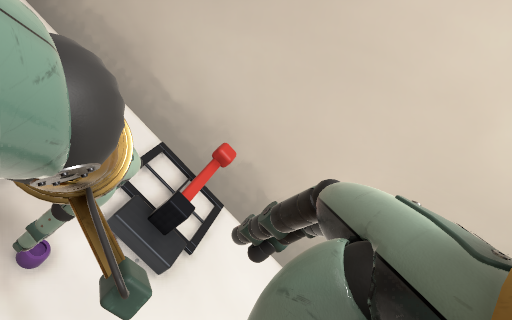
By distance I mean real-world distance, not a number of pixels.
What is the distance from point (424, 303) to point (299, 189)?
0.60 meters

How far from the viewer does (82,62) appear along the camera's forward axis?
0.11m

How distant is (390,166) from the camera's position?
0.58 m

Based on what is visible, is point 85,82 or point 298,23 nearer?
point 85,82

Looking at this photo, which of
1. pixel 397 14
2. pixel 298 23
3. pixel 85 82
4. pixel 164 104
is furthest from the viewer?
pixel 164 104

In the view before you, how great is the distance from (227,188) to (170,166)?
18.8cm

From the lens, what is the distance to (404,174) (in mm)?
579

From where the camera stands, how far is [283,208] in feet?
0.45

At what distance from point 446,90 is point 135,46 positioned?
56.1 cm

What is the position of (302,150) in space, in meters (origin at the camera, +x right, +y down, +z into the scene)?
(0.090, -0.018, 0.616)

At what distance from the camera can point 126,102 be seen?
685 mm

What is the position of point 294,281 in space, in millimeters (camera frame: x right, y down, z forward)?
(9, 29, 76)

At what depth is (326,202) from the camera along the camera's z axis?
103mm

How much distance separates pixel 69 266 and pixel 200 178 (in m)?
0.20

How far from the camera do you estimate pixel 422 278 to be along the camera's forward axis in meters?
0.06

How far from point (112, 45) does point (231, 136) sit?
0.979 ft

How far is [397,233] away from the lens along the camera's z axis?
7.1 centimetres

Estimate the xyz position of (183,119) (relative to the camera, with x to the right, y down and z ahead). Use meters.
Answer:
(-0.151, -0.085, 0.663)

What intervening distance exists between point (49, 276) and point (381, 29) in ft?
1.79

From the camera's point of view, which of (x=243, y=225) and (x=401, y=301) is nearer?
(x=401, y=301)

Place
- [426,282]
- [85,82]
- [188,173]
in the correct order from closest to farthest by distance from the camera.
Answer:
[426,282], [85,82], [188,173]

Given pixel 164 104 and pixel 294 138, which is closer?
pixel 294 138

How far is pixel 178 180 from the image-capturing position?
544 millimetres
